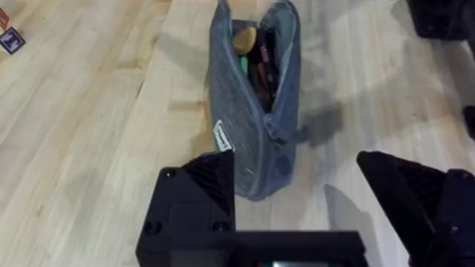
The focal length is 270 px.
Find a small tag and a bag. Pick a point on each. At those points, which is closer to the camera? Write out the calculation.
Small tag: at (223, 138), depth ≈ 26.3 cm
Bag: at (253, 132), depth ≈ 22.7 cm
Compare the depths: 22.7 < 26.3
Answer: bag
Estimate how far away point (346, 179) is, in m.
0.29
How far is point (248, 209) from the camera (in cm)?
27.7
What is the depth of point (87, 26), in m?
0.42
